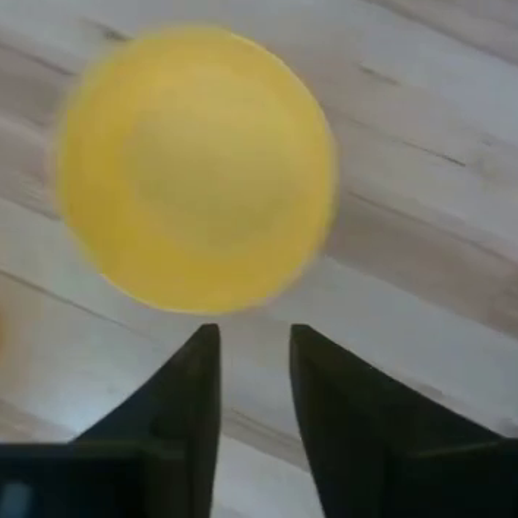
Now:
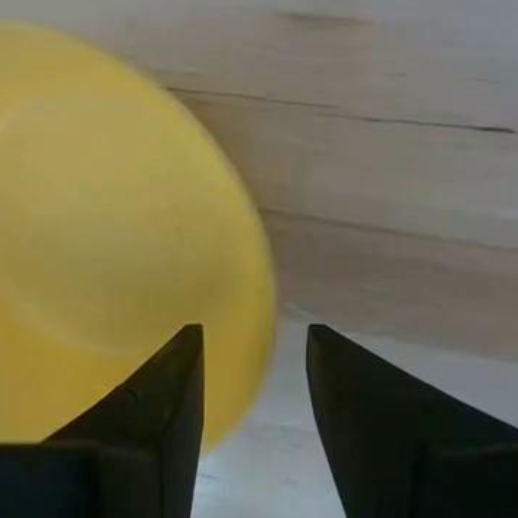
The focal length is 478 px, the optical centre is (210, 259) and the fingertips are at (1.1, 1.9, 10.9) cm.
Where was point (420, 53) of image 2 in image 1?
[427, 107]
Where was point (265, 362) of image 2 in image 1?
[303, 270]
